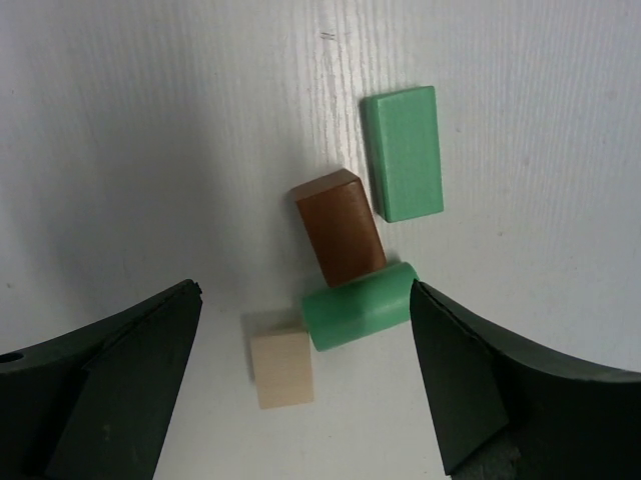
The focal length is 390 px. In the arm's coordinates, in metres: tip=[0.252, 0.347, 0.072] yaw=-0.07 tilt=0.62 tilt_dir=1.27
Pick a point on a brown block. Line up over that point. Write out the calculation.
Brown block: at (341, 226)
Going straight down, the gripper lands at: (290, 247)
Offset right in the picture ≈ 0.020 m
Offset up in the picture ≈ 0.017 m
Picture right, in the arm's axes = (cos(yaw), sin(yaw)) = (cos(-0.07), sin(-0.07)) = (0.998, -0.070)
Picture up, in the arm's axes = (-sin(yaw), cos(yaw)) = (0.070, 0.998)
Move = offset right × picture right + offset up × picture up = 0.020 × (0.998, -0.070) + 0.017 × (0.070, 0.998) = (0.021, 0.016) m
Target = tip + move = (0.252, 0.347) + (0.021, 0.016) = (0.273, 0.363) m
Length of the move = √(0.021² + 0.016²) = 0.026 m
Lined up before moving (within 0.02 m)? 0.026 ≥ 0.02, so no
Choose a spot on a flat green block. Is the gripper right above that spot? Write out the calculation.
Flat green block: at (401, 152)
Going straight down, the gripper lands at: (290, 247)
Offset right in the picture ≈ 0.050 m
Offset up in the picture ≈ 0.050 m
Picture right, in the arm's axes = (cos(yaw), sin(yaw)) = (cos(-0.07), sin(-0.07)) = (0.998, -0.070)
Picture up, in the arm's axes = (-sin(yaw), cos(yaw)) = (0.070, 0.998)
Move = offset right × picture right + offset up × picture up = 0.050 × (0.998, -0.070) + 0.050 × (0.070, 0.998) = (0.053, 0.046) m
Target = tip + move = (0.252, 0.347) + (0.053, 0.046) = (0.305, 0.393) m
Length of the move = √(0.053² + 0.046²) = 0.070 m
Lined up (within 0.02 m)? 0.070 ≥ 0.02, so no
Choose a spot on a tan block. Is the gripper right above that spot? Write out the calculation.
Tan block: at (281, 369)
Going straight down, the gripper lands at: (290, 247)
Offset right in the picture ≈ -0.007 m
Offset up in the picture ≈ -0.061 m
Picture right, in the arm's axes = (cos(yaw), sin(yaw)) = (cos(-0.07), sin(-0.07)) = (0.998, -0.070)
Picture up, in the arm's axes = (-sin(yaw), cos(yaw)) = (0.070, 0.998)
Move = offset right × picture right + offset up × picture up = -0.007 × (0.998, -0.070) + (-0.061) × (0.070, 0.998) = (-0.011, -0.060) m
Target = tip + move = (0.252, 0.347) + (-0.011, -0.060) = (0.241, 0.287) m
Length of the move = √((-0.011)² + (-0.060)²) = 0.061 m
Lined up (within 0.02 m)? 0.061 ≥ 0.02, so no
